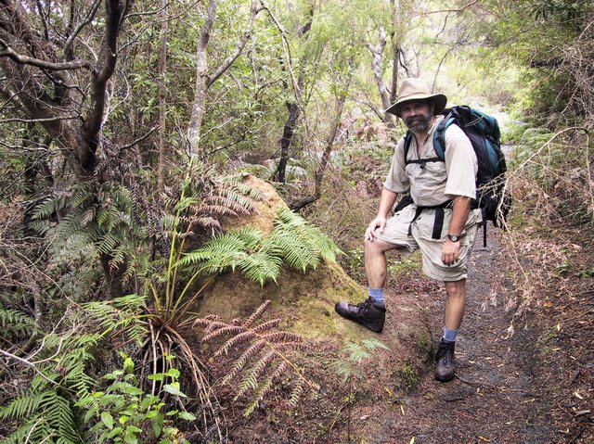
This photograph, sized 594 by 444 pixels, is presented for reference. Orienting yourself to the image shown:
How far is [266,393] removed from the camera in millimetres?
3070

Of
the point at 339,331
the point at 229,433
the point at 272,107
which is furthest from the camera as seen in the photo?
the point at 272,107

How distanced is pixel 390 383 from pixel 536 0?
18.9 feet

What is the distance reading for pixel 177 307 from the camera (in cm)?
368

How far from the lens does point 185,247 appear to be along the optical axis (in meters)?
4.05

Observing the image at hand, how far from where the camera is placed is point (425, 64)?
21.2 meters

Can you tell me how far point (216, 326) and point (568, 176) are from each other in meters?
3.46

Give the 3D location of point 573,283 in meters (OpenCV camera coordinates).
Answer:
(3.50, 0.78, 4.87)

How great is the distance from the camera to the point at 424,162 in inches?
145

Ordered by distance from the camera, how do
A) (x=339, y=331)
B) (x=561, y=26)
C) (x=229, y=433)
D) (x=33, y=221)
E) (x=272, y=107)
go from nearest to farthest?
(x=229, y=433)
(x=339, y=331)
(x=33, y=221)
(x=561, y=26)
(x=272, y=107)

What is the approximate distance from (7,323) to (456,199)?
4821 mm

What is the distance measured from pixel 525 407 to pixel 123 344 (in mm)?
3406

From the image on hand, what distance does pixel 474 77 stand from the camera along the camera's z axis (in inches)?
742

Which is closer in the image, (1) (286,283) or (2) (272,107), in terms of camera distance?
(1) (286,283)

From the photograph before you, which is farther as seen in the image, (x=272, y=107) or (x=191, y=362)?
(x=272, y=107)

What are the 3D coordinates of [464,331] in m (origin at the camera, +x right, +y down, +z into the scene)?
(2.08, 1.36, 4.77)

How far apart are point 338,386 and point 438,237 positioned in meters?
1.67

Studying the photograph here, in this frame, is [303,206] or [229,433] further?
[303,206]

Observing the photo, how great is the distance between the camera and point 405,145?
12.9 ft

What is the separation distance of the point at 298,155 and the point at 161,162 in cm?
408

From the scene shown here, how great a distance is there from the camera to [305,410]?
3.00 m

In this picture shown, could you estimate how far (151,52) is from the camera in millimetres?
5902

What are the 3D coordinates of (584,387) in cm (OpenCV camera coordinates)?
(240, 139, 320)
